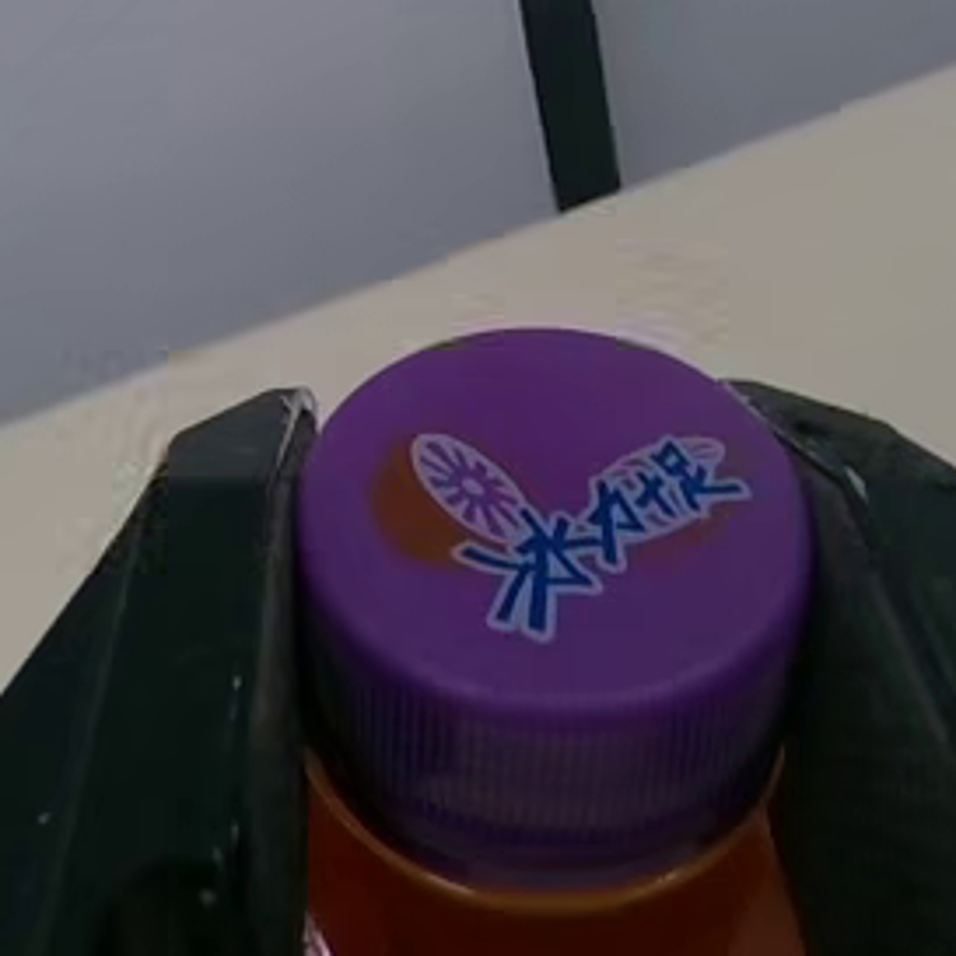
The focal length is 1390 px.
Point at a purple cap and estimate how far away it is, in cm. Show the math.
Pixel: (551, 523)
Edges: (555, 330), (555, 884)
Apparent size = 884 − 330 = 554 px
True size ≈ 3.2 cm
Depth = focal length × true size ÷ apparent size = 1390 × 3.2 ÷ 554 = 8.0 cm
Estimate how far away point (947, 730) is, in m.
0.061
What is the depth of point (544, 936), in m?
0.076
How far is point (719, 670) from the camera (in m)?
0.069
